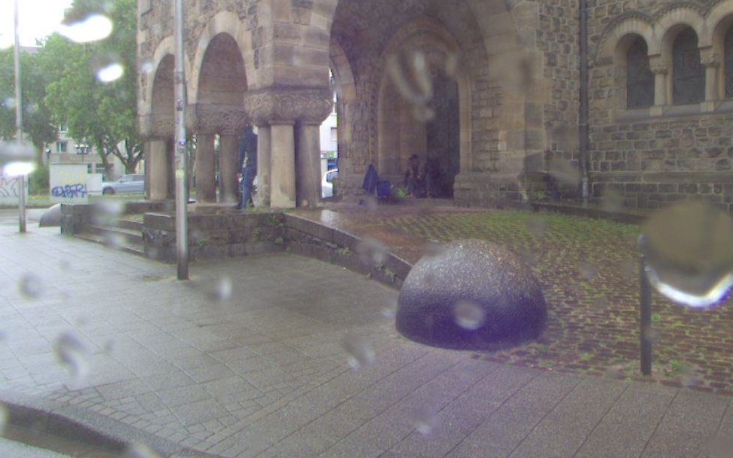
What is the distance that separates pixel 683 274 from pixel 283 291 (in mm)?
4480

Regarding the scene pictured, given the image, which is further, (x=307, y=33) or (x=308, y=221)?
(x=307, y=33)

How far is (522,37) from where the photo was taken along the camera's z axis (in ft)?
46.3

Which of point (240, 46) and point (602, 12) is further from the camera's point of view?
point (602, 12)

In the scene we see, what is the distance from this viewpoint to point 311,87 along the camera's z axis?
457 inches

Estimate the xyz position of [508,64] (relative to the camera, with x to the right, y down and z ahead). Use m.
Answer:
(2.84, -3.15, 14.58)

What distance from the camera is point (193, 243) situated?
414 inches

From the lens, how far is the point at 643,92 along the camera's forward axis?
1445 cm

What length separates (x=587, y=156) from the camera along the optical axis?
15.1 metres

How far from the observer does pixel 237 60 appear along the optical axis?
14.0 metres

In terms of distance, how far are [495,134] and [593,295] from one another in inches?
324

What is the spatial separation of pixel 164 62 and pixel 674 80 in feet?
34.0

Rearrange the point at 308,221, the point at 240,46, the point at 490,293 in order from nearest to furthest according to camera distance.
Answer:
the point at 490,293
the point at 308,221
the point at 240,46

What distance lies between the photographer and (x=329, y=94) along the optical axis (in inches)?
463

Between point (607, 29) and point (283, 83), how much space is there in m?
7.09

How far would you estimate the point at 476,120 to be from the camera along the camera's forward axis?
50.6ft

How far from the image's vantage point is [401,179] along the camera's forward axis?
18257 millimetres

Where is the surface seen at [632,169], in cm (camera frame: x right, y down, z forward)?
(515, -111, 1430)

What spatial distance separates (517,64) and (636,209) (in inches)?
138

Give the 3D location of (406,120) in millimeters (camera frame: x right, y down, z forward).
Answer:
(982, -2590, 18259)

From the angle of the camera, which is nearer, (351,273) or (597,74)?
(351,273)

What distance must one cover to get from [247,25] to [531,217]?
5.96 meters

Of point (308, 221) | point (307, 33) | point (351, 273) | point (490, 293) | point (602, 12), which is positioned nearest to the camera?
point (490, 293)
